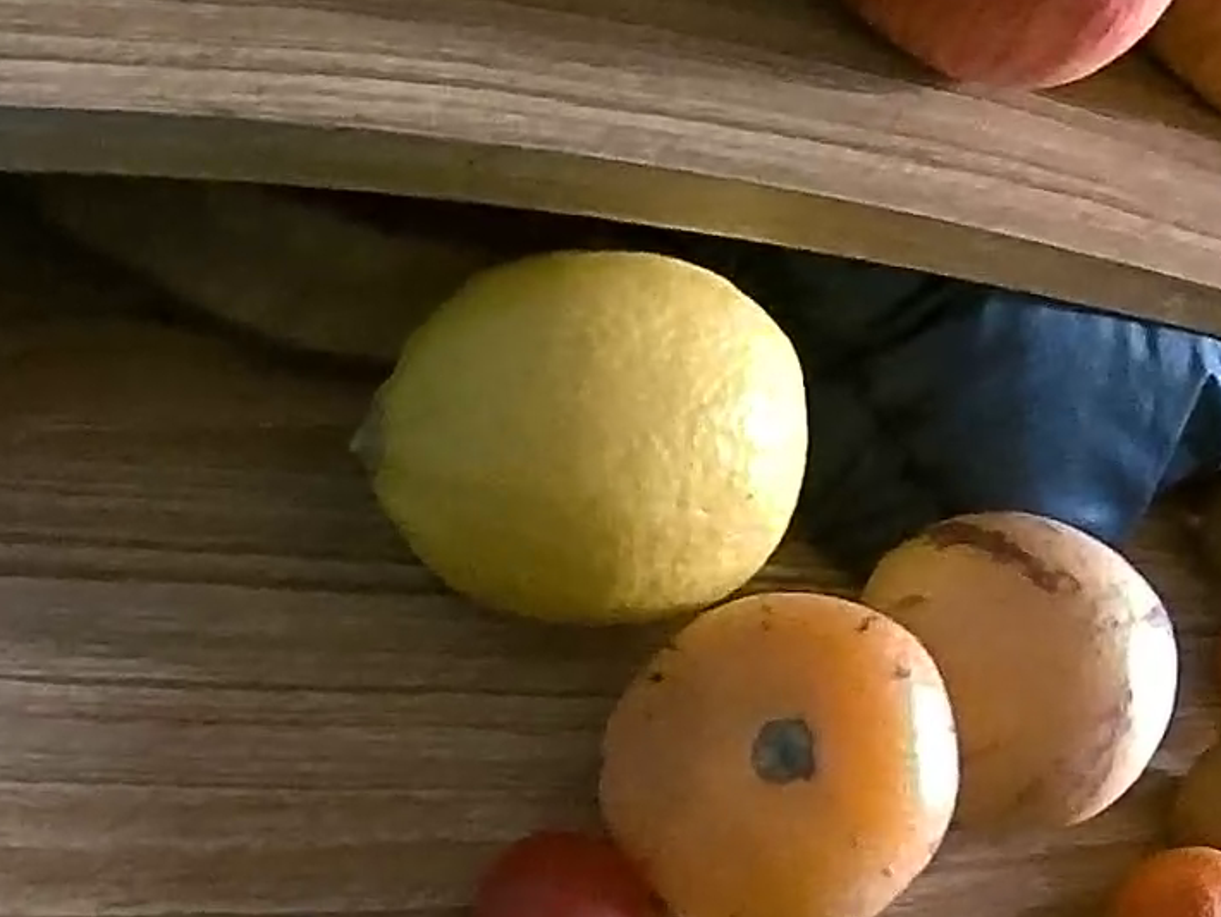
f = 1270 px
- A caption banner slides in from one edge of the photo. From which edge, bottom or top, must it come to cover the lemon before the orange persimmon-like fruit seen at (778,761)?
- top
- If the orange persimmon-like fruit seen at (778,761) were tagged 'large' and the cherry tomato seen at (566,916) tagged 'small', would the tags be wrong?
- no
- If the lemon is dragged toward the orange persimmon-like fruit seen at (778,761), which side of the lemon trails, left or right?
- left
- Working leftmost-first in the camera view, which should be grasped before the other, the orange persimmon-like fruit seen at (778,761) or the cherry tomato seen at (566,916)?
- the cherry tomato
